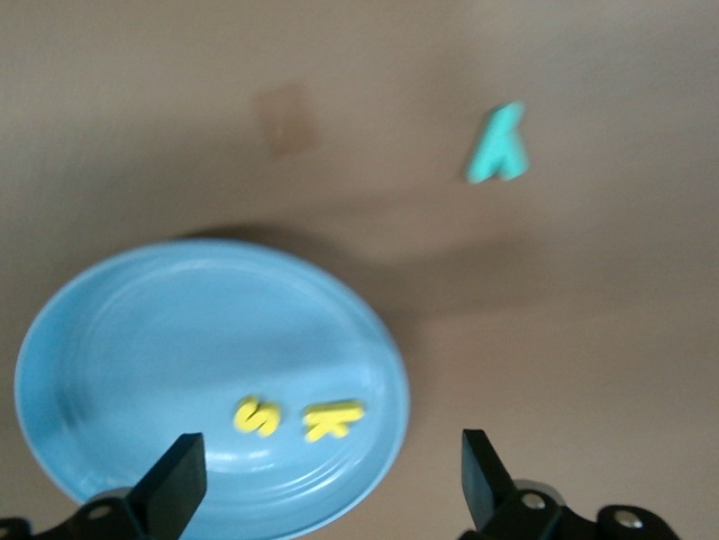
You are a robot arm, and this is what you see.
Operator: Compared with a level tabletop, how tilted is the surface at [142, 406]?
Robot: 5°
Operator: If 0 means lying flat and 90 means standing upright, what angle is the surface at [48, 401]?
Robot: 37°
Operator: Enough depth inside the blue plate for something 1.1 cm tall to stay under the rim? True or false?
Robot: true
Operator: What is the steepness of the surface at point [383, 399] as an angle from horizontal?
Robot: 39°
